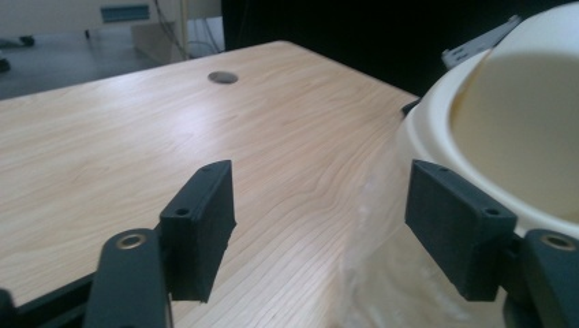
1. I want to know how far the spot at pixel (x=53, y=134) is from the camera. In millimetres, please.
319 mm.
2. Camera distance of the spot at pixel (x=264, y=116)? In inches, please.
16.2 in.
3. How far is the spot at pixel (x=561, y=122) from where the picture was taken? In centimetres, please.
13.4 cm.
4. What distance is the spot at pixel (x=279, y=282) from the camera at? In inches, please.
9.0 in.
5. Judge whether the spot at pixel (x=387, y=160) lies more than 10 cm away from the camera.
Yes.
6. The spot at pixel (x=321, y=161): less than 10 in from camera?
No.
